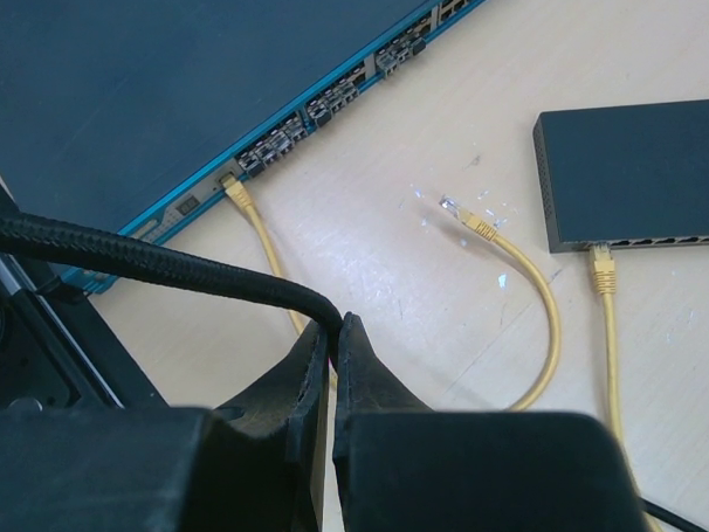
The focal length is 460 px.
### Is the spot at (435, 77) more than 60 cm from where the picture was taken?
no

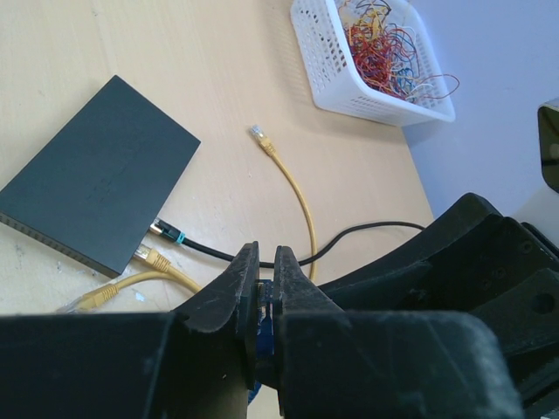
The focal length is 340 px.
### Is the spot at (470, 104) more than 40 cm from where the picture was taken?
yes

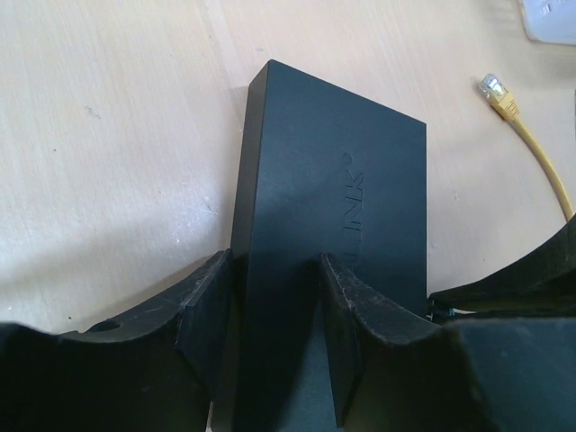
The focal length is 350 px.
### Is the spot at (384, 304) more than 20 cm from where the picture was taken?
no

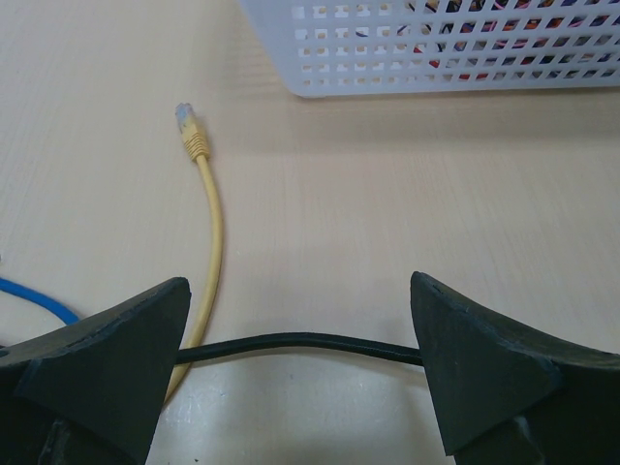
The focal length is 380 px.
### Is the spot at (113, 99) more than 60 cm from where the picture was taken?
no

